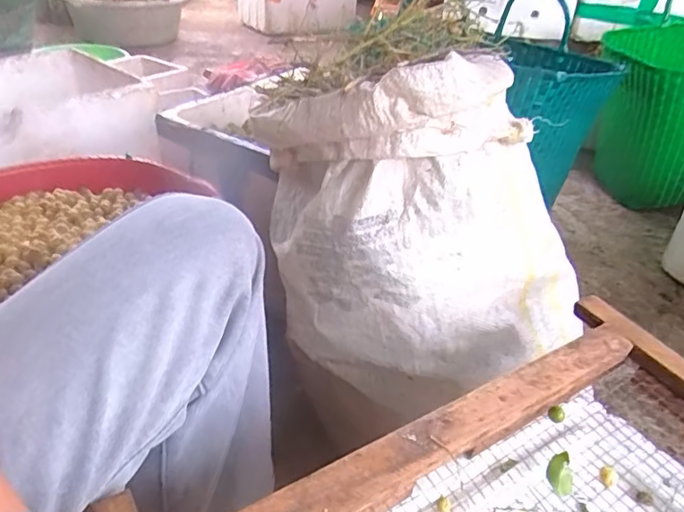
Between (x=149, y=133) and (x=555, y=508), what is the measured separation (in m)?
1.23

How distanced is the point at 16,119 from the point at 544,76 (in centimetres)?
112.7

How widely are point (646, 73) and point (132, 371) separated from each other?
1.40 m

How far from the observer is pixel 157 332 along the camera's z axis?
346 mm

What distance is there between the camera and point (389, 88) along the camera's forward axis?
45.4 cm

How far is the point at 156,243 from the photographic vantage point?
37.1 centimetres

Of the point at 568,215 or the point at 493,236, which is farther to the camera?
the point at 568,215

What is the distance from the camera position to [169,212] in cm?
39.1

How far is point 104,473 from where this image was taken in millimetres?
326

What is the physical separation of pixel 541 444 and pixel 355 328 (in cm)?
21.0

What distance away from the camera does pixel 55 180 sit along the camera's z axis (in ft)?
3.15

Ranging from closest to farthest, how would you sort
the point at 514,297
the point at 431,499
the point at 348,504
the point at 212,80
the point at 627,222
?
the point at 348,504
the point at 431,499
the point at 514,297
the point at 627,222
the point at 212,80

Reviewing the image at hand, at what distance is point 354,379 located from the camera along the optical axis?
62.7 cm

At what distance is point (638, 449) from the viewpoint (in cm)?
43.7

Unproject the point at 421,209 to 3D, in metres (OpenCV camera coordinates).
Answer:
(0.073, -0.043, 0.501)

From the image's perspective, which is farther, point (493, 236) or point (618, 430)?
point (493, 236)

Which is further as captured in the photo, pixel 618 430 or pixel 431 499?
pixel 618 430

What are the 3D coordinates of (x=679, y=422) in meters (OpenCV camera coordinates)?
(0.286, 0.141, 0.463)

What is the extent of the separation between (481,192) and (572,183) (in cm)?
134.1

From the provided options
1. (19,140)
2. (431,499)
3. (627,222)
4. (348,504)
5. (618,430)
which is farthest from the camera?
(627,222)

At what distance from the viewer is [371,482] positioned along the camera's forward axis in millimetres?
354

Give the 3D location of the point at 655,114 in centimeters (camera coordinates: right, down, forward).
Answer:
(81.2, -36.7, 141.4)

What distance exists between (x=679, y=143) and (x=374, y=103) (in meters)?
1.32
